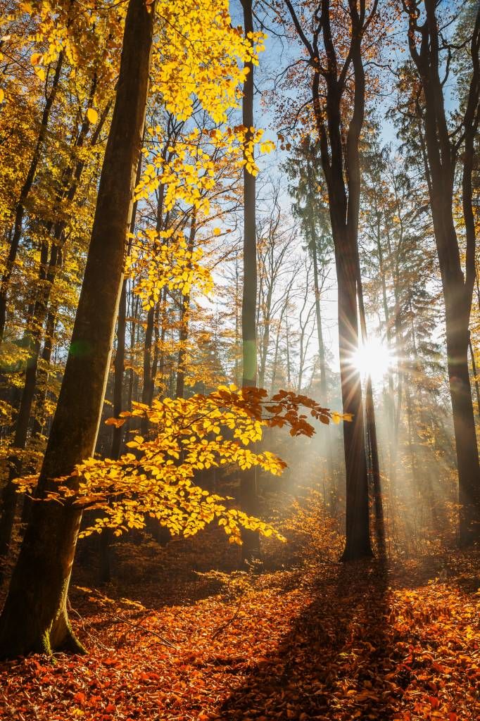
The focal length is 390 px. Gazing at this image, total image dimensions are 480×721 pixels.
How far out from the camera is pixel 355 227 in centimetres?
908

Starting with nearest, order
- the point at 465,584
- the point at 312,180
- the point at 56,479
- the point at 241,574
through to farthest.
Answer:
the point at 56,479
the point at 465,584
the point at 241,574
the point at 312,180

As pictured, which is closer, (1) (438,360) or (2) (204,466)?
(2) (204,466)

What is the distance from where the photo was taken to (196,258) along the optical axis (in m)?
4.10

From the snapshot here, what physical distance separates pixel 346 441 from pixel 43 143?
32.3 ft

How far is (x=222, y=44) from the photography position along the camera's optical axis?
430cm

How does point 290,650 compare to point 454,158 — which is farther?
point 454,158

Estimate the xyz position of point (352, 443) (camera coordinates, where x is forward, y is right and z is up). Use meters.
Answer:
(8.28, 2.41, -1.79)

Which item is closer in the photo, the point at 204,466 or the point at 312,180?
the point at 204,466

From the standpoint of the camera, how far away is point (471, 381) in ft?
71.5

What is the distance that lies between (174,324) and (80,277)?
345 cm

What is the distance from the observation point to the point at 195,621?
19.0 feet

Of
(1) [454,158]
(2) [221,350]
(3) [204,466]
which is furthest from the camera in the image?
(2) [221,350]

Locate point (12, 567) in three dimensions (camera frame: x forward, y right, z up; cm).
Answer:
(880, -519, -473)

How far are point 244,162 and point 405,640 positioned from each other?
5.13 meters

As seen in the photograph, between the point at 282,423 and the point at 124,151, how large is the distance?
2.80m

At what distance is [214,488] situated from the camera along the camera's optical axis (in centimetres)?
2009

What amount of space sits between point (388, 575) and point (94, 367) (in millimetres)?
6512

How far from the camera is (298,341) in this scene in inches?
1067

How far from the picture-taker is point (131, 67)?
11.6 ft

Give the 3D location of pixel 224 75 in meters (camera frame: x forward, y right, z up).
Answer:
(4.30, -0.18, 3.17)

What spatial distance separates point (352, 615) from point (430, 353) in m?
19.0

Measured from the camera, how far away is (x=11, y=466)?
912cm
